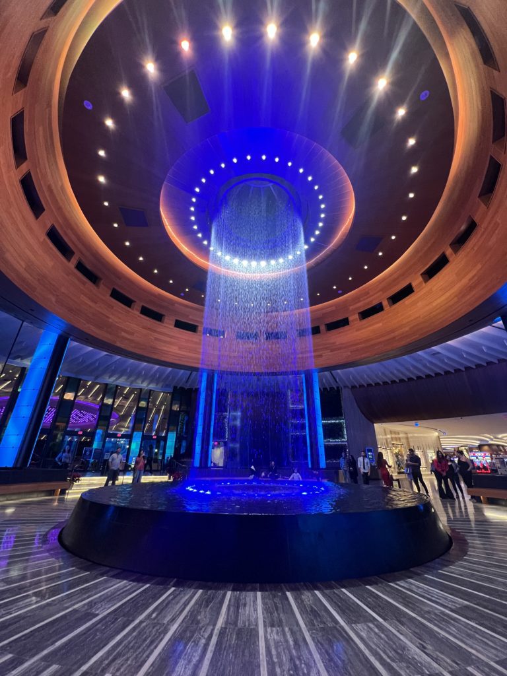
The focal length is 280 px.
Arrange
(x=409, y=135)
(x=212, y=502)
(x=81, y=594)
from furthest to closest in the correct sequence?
(x=409, y=135) > (x=212, y=502) > (x=81, y=594)

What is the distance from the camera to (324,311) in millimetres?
16766

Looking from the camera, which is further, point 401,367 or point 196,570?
point 401,367

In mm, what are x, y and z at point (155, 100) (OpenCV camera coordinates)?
(-2691, -6534, 7680)

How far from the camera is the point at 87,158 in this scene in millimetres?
8891

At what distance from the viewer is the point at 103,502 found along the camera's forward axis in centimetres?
392

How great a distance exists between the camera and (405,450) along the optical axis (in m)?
26.2

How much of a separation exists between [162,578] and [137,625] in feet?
3.24

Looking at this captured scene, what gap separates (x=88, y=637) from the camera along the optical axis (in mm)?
1979

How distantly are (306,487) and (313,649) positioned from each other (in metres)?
7.13

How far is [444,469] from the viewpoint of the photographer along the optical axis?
9336 mm

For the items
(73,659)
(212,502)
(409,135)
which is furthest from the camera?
(409,135)

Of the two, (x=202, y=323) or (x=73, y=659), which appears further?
(x=202, y=323)

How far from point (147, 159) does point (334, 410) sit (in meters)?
18.5

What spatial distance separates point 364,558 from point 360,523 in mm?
350

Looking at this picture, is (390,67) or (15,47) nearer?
(15,47)

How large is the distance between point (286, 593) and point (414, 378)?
18027 mm

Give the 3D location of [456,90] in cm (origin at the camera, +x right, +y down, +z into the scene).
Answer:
(520, -633, 716)

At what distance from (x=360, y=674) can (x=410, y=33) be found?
34.9ft

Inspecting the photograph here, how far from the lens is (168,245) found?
12430mm

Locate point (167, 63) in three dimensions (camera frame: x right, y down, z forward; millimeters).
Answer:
(-2161, -6879, 7016)

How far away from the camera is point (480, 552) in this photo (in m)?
3.92

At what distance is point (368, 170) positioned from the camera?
9.28 meters
